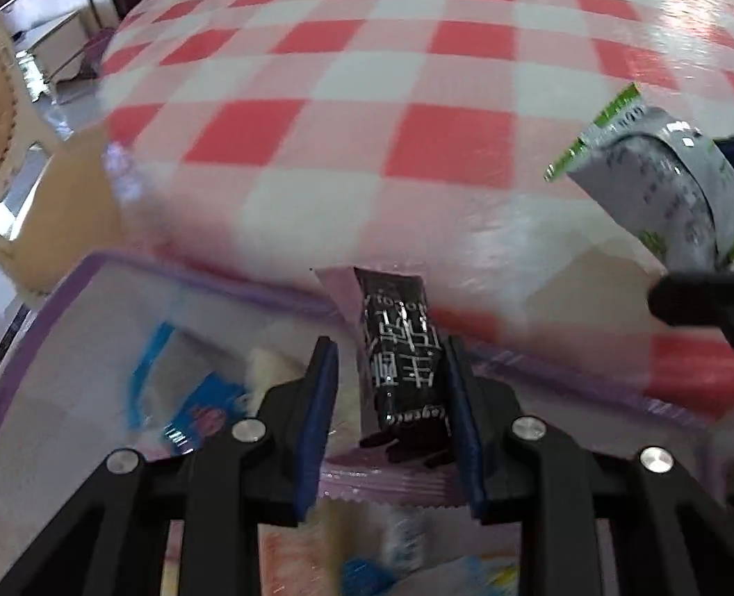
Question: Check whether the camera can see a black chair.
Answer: No

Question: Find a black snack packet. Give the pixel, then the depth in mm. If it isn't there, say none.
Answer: (395,351), 111 millimeters

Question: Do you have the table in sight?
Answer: Yes

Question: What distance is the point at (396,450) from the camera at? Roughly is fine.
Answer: 101 millimeters

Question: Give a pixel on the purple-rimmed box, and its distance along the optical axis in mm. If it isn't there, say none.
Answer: (44,317), 191 millimeters

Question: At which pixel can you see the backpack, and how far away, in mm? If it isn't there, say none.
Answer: none

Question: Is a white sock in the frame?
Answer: No

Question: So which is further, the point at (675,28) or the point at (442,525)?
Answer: The point at (675,28)

